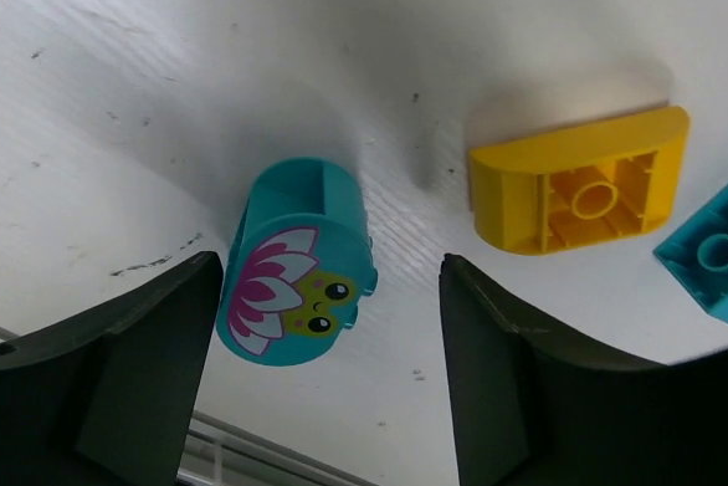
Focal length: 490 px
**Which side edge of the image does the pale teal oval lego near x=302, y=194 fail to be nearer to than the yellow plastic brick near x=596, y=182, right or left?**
right

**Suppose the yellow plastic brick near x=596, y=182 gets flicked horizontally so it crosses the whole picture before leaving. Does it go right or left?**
left

